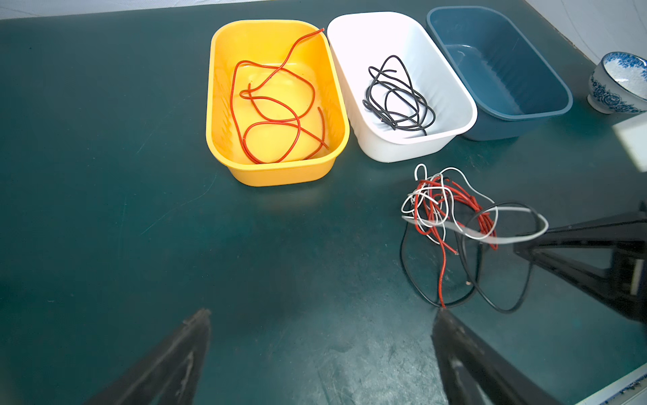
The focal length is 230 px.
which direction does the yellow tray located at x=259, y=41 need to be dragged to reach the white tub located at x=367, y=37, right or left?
Right.

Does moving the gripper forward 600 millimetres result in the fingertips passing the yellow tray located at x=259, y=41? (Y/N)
Y.

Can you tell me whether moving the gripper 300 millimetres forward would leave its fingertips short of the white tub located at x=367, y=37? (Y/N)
Y.

